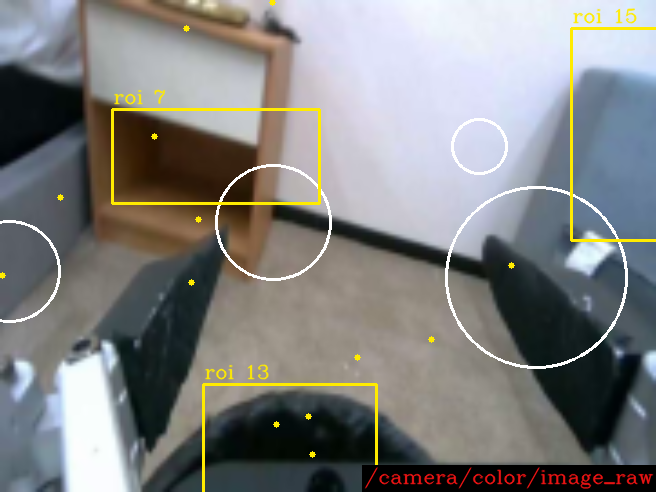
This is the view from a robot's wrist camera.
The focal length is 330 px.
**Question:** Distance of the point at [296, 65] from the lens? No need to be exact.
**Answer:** That's 99 cm.

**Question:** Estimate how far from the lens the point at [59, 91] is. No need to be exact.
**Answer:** About 74 cm.

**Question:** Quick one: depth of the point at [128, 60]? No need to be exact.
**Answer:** It's 69 cm away.

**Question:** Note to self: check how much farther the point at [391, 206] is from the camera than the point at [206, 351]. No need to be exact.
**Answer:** The point at [391, 206] is farther by 44 cm.

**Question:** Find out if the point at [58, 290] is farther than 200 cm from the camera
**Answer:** No

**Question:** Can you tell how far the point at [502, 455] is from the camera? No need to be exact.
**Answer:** It's 66 cm away.

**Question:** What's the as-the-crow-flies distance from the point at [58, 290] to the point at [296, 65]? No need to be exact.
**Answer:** Close to 74 cm.

